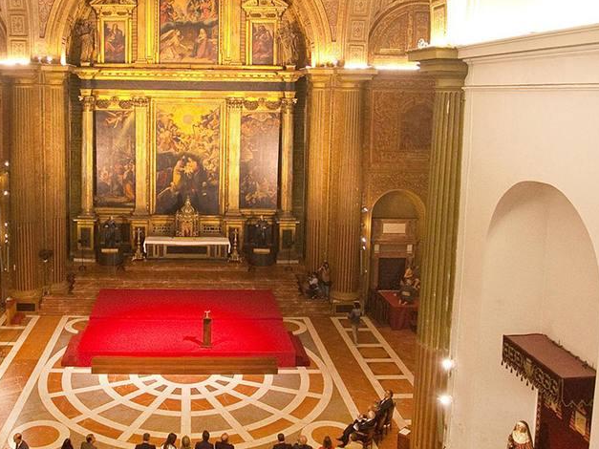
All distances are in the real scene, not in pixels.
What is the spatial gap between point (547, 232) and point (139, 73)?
1446 cm

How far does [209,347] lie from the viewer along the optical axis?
14.7m

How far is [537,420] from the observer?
936 cm

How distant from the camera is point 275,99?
66.7 feet

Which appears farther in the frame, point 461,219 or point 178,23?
point 178,23

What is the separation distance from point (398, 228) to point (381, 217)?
65cm

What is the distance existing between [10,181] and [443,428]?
13.7 m

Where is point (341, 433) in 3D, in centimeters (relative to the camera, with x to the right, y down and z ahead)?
(71, 397, 1268)

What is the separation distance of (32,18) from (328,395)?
42.4 ft

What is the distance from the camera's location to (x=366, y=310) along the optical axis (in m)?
19.5

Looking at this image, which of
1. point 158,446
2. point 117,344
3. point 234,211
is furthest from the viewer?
point 234,211

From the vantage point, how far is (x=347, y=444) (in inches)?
449

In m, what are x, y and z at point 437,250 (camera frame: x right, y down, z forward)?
(2.00, 0.34, 9.70)

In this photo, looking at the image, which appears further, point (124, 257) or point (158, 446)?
point (124, 257)

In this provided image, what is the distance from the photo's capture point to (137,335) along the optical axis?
49.4 feet

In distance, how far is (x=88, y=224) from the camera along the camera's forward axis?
65.5 ft

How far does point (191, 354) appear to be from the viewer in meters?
14.4

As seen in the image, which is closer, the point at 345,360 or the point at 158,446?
the point at 158,446

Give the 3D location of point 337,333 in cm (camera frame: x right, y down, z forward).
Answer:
(93, 290, 1748)

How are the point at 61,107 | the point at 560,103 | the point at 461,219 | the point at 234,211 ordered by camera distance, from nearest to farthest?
the point at 560,103 → the point at 461,219 → the point at 61,107 → the point at 234,211

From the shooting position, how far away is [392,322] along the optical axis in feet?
60.8

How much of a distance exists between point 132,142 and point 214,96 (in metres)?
3.21

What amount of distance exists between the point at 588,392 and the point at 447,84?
4.24 metres
